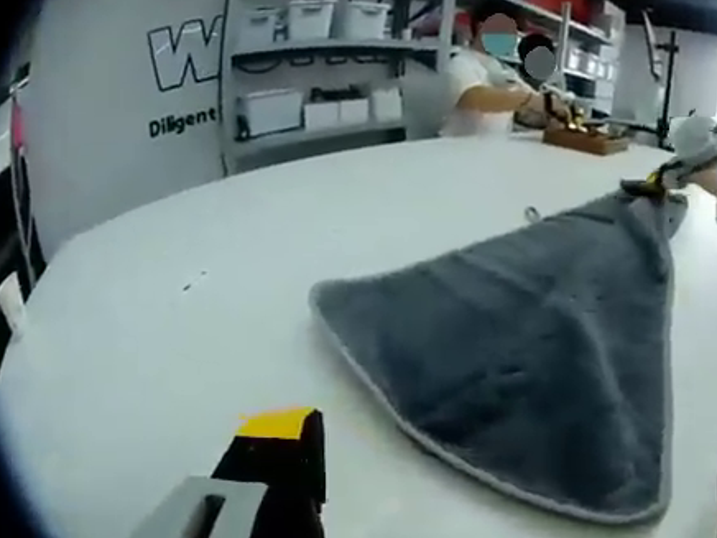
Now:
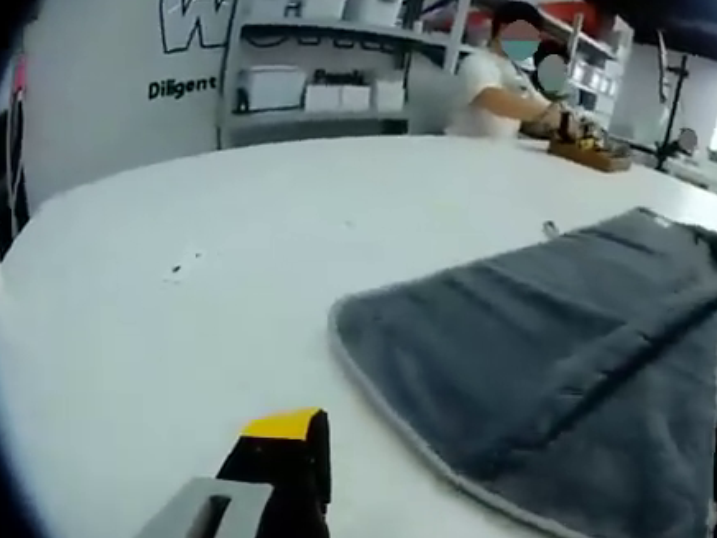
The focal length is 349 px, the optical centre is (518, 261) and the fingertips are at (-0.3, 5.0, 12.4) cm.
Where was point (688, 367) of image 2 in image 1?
[637, 330]
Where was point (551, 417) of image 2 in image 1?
[513, 384]
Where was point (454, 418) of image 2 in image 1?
[427, 392]
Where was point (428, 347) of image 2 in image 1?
[398, 331]
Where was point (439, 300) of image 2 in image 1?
[408, 290]
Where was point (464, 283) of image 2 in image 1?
[435, 272]
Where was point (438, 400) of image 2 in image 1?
[412, 377]
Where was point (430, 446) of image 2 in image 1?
[405, 419]
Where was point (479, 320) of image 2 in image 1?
[446, 303]
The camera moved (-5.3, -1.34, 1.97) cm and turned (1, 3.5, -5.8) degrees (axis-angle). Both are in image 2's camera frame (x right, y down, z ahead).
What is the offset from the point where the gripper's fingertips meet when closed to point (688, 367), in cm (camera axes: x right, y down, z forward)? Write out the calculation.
In image 1: (637, 330)
Lens distortion: too large to triangulate
Depth by eye ≈ 28.5 cm
Right of the camera ≈ 15.7 cm
Down from the camera ≈ 9.8 cm
Offset = (right, down, depth) - fingertips = (15.7, 9.8, 28.5) - (-0.3, 5.0, 12.4) = (16.0, 4.8, 16.1) cm
Between the fingers? no
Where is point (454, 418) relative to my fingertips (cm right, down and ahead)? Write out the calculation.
In image 1: (427, 392)
Lens distortion: too large to triangulate
Depth by eye ≈ 19.1 cm
Right of the camera ≈ -3.8 cm
Down from the camera ≈ 9.4 cm
Offset = (right, down, depth) - fingertips = (-3.8, 9.4, 19.1) - (-0.3, 5.0, 12.4) = (-3.5, 4.4, 6.7) cm
Between the fingers? no
